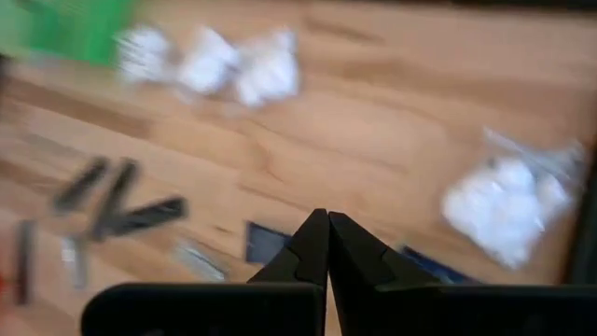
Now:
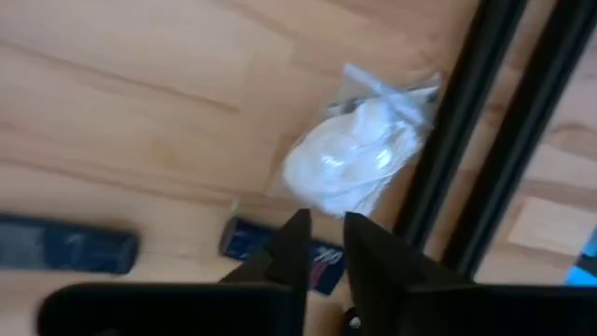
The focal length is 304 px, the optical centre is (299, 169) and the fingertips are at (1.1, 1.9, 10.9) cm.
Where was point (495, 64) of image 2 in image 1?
out of view
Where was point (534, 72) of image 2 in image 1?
out of view
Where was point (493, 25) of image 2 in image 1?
out of view
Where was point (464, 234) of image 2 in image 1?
out of view
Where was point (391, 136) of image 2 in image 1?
[535, 186]
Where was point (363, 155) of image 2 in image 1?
[509, 198]
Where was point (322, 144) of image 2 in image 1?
[470, 188]
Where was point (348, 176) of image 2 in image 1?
[496, 213]
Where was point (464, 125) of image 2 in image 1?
out of view
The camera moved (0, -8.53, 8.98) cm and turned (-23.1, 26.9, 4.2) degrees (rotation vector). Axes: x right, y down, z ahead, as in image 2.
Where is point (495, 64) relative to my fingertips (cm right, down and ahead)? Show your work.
Match in image 1: out of view, so can't triangulate
Depth by eye ≈ 20.2 cm
Right of the camera ≈ 13.2 cm
Down from the camera ≈ -7.0 cm
From the fingertips = (right, down, depth) - fingertips = (13.2, -7.0, 20.2) - (1.1, 1.9, 10.9) = (12.1, -8.9, 9.3) cm
Between the fingers? no
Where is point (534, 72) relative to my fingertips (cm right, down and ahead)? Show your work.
Match in image 1: out of view, so can't triangulate
Depth by eye ≈ 21.3 cm
Right of the camera ≈ 16.7 cm
Down from the camera ≈ -6.9 cm
From the fingertips = (right, down, depth) - fingertips = (16.7, -6.9, 21.3) - (1.1, 1.9, 10.9) = (15.6, -8.8, 10.4) cm
Between the fingers? no
